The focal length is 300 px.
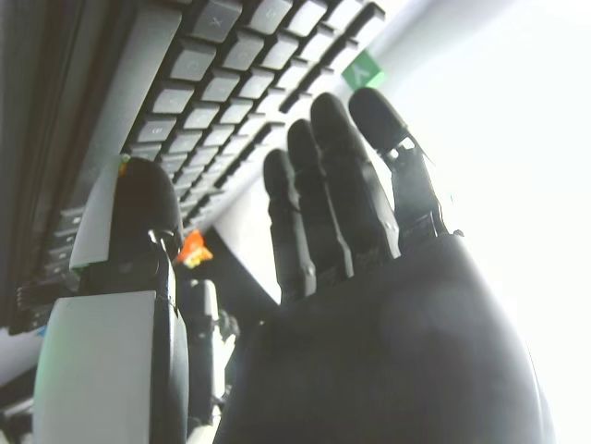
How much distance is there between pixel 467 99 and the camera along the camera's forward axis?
0.343 m

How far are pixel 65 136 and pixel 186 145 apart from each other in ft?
0.180

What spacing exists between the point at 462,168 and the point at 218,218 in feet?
1.324

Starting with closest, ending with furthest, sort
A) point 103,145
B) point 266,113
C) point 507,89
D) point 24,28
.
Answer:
point 24,28, point 103,145, point 266,113, point 507,89

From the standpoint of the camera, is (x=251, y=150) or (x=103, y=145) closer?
(x=103, y=145)

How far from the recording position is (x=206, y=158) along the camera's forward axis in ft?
0.615

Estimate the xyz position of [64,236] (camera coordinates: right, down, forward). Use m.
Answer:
(-0.149, 0.000, 0.178)

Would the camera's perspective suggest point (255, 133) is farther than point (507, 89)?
No

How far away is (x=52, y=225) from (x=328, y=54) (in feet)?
0.584

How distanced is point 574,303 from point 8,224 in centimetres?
54.8

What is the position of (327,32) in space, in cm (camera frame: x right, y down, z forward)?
(0.5, -9.7, 14.5)

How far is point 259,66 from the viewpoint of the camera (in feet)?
0.456

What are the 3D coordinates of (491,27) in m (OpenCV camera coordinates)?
(0.182, -0.217, 0.311)

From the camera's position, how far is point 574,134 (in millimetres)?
318

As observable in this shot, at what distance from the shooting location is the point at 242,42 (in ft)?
0.390

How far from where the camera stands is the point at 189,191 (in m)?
0.219

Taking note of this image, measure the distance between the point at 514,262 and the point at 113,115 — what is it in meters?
0.437

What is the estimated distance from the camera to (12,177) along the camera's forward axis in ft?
0.442

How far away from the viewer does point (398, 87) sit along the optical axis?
0.360 meters

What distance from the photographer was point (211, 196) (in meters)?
0.255

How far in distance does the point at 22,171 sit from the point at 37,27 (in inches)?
2.94

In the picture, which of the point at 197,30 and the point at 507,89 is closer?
the point at 197,30

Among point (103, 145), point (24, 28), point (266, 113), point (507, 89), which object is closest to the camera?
point (24, 28)
